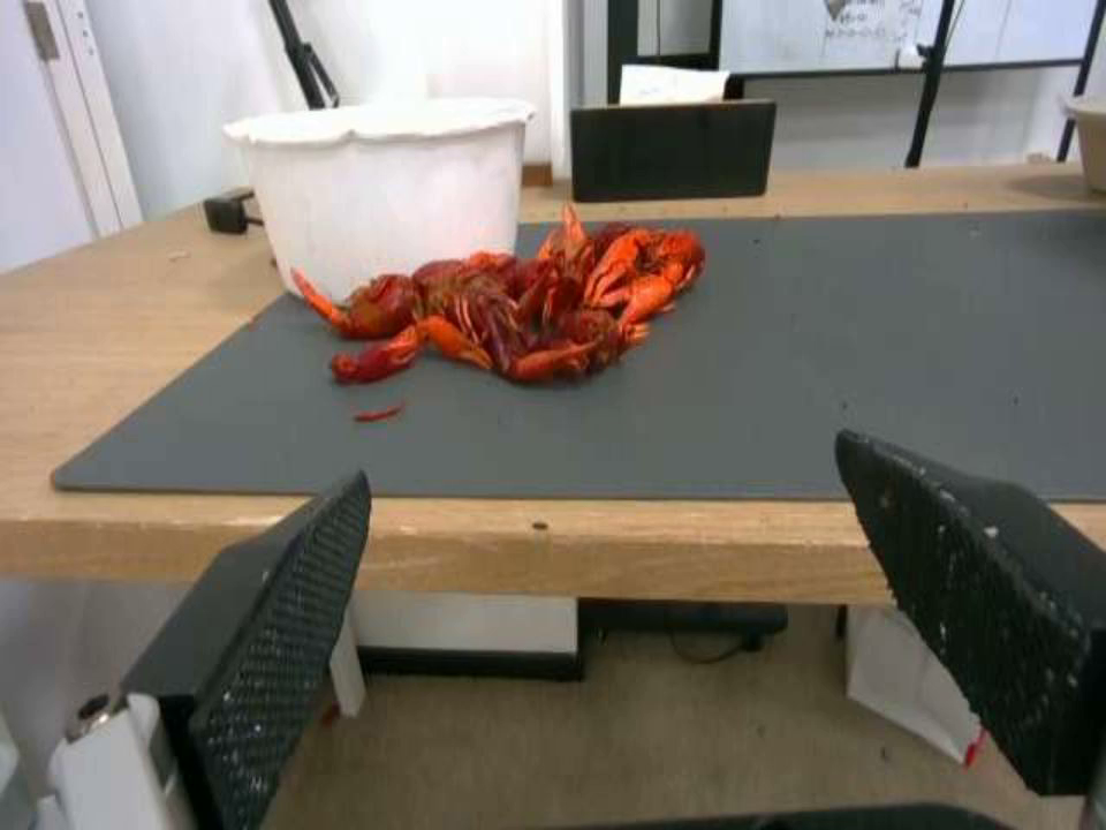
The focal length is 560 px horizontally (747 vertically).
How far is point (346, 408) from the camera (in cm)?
28.8
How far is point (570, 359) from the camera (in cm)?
29.0
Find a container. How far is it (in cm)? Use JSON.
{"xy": [370, 188], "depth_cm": 35.8}
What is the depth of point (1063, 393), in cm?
27.0
